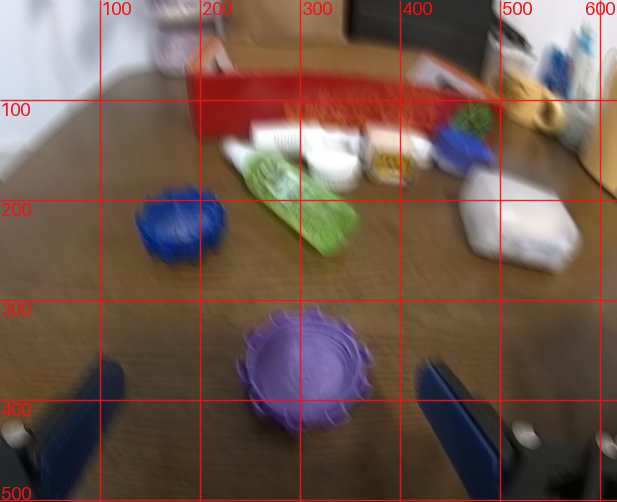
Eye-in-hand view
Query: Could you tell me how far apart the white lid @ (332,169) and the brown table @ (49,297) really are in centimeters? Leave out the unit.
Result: 21.7
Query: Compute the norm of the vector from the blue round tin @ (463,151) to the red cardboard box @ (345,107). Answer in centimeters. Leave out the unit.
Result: 11.5
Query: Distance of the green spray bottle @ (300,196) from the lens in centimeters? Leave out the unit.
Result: 20.4
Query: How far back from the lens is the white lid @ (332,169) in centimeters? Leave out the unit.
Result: 25.8
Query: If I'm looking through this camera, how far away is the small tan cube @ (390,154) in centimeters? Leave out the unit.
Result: 26.4
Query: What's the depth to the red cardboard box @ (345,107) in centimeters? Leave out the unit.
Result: 30.0
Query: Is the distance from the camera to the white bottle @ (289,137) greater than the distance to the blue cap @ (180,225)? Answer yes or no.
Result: Yes.
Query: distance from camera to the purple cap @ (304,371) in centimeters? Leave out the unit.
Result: 13.9
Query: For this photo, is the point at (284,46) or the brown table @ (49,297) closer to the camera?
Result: brown table @ (49,297)
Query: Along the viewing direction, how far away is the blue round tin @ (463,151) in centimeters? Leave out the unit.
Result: 28.1
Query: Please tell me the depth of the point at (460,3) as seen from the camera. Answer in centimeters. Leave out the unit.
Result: 43.1
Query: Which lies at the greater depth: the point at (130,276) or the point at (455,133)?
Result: point at (455,133)
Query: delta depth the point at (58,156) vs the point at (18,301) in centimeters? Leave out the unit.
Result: 12.8
